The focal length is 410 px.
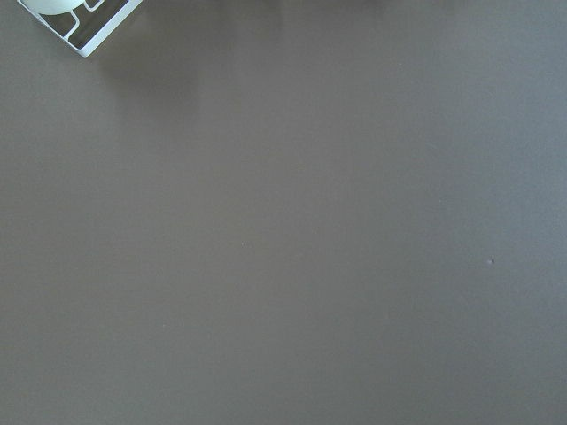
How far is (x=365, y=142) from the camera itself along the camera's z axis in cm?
45.4

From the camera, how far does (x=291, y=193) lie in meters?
0.445

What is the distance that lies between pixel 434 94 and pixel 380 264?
20.2 cm

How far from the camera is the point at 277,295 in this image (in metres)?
0.428

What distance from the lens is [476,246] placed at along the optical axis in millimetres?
438

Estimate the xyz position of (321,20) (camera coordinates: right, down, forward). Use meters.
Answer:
(0.043, -0.225, 0.476)

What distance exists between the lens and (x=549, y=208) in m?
0.444

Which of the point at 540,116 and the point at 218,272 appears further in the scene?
the point at 540,116

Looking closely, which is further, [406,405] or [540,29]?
[540,29]

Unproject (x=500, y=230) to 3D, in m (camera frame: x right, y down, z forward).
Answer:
(0.232, 0.017, 0.440)

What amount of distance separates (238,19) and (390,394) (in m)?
0.441

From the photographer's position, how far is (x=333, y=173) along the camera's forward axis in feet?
1.472

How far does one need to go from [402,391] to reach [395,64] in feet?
1.162

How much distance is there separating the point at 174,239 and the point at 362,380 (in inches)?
9.53

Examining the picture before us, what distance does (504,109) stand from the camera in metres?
0.461

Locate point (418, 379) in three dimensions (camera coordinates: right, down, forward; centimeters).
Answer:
(13.6, 16.6, 41.6)

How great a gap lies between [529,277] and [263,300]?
28.0cm

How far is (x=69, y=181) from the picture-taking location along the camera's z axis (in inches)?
17.50

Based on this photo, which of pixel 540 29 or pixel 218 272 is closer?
pixel 218 272

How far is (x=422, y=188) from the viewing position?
447 mm

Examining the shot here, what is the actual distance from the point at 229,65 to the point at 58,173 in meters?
0.220
